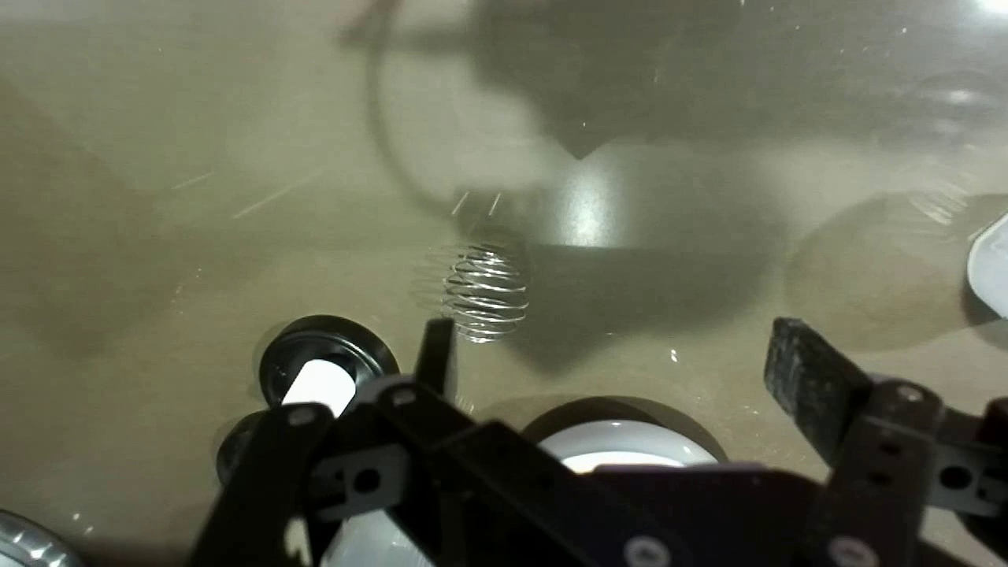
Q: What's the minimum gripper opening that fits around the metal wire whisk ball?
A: Around 52 mm, I'd say.
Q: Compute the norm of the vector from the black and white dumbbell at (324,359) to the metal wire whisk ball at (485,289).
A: Around 111 mm, point to point.
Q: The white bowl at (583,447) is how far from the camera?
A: Approximately 335 mm.
